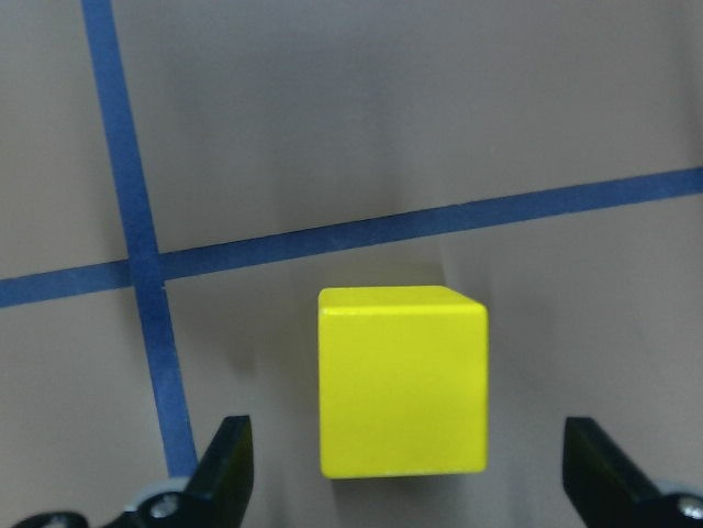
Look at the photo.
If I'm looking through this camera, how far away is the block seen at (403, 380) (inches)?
about 5.7 inches
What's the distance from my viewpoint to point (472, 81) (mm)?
about 187 millimetres
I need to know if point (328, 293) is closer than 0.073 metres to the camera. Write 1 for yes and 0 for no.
0
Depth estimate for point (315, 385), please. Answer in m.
about 0.190 metres
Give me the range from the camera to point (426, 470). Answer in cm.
about 14.6 centimetres
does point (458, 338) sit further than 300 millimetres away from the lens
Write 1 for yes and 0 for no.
0
